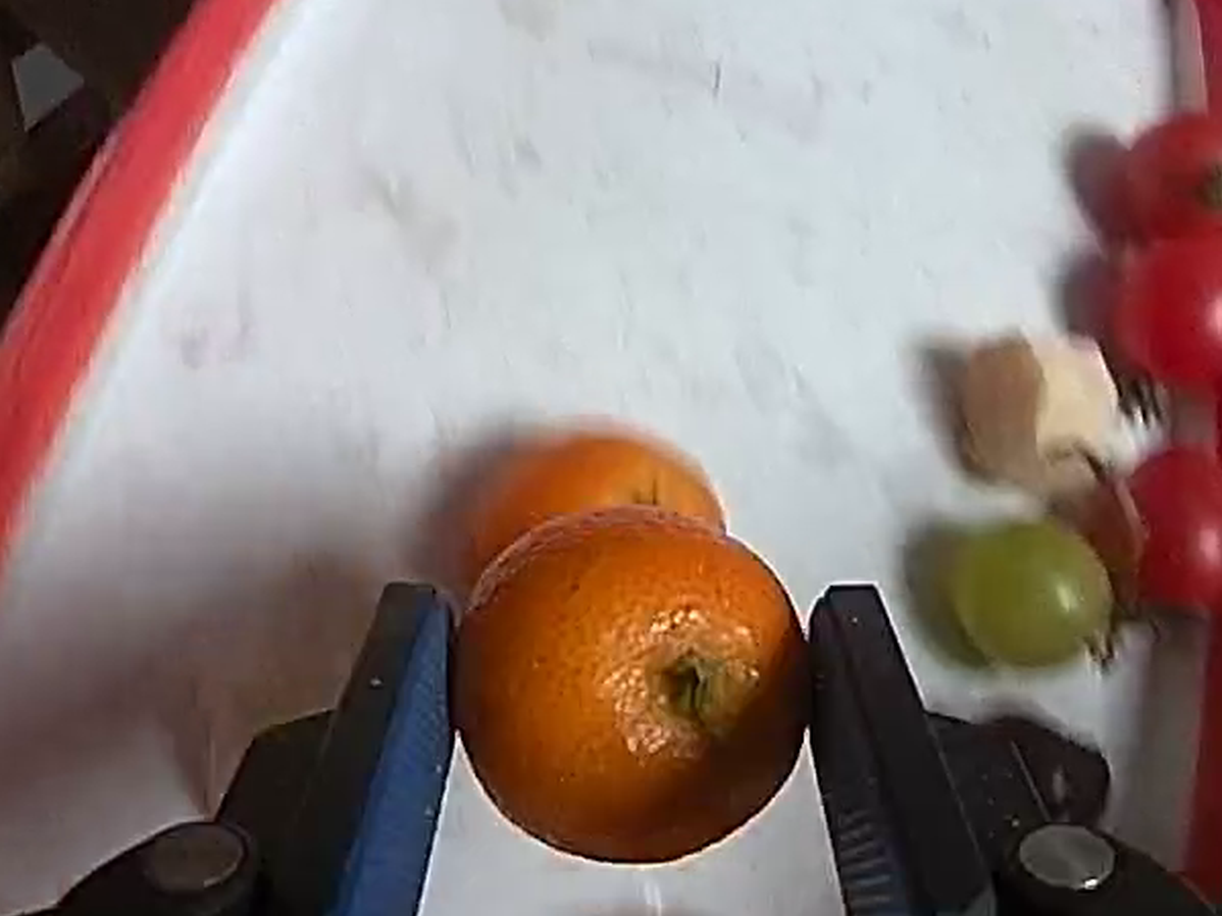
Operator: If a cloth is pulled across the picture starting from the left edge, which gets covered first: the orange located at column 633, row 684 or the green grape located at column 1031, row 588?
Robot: the orange
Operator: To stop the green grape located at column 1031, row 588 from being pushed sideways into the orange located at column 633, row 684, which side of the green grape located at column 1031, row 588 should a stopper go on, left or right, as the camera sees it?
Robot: left
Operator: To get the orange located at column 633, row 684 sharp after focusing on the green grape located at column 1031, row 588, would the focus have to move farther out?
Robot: no
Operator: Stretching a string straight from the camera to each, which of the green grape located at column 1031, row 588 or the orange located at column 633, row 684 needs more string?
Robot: the green grape
